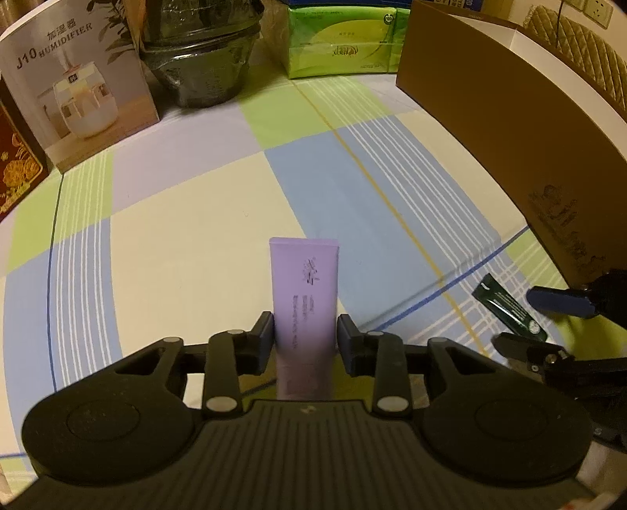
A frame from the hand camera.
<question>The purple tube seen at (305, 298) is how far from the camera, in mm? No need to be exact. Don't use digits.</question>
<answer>One hundred thirty-two millimetres.</answer>
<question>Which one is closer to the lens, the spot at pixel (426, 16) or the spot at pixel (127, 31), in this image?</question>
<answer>The spot at pixel (127, 31).</answer>
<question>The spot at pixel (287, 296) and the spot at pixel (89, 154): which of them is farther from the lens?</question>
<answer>The spot at pixel (89, 154).</answer>
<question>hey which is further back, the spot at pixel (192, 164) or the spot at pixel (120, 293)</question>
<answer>The spot at pixel (192, 164).</answer>
